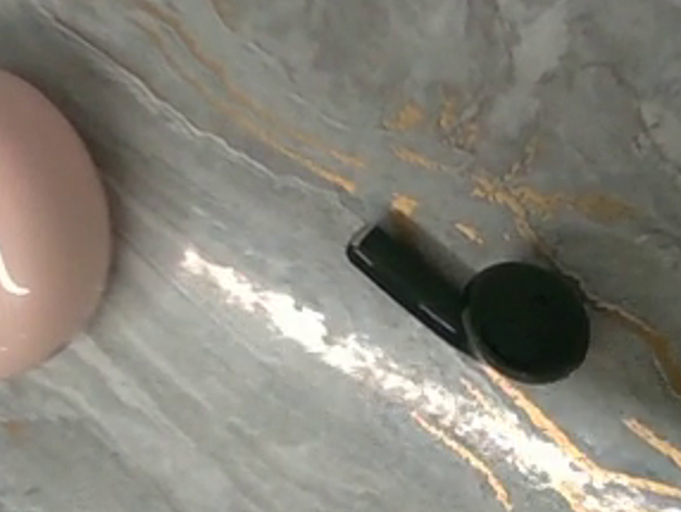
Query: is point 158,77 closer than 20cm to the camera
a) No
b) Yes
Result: b
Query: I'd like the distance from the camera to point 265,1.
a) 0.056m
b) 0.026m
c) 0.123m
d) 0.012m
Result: c
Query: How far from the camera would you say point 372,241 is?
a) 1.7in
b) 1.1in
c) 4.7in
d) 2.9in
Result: c
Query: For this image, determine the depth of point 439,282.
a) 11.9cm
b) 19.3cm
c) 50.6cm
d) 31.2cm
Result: a
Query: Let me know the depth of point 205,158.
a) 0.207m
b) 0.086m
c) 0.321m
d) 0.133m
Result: d
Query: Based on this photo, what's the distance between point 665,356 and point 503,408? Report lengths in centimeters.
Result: 2.2cm
